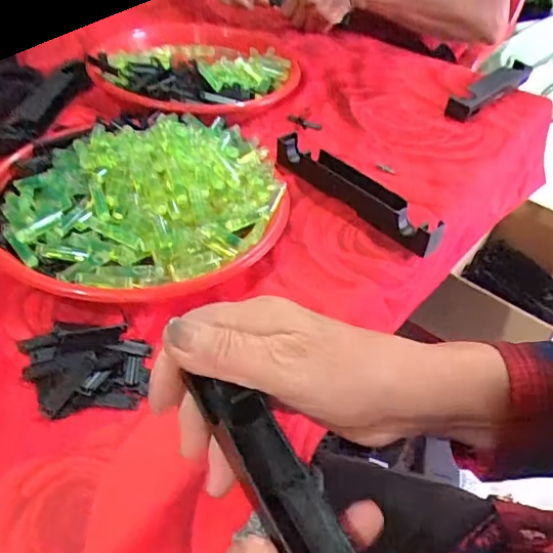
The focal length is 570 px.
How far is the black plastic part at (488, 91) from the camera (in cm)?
75.1
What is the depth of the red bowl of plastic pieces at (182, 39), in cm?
67.7
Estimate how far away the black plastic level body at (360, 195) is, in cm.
53.2
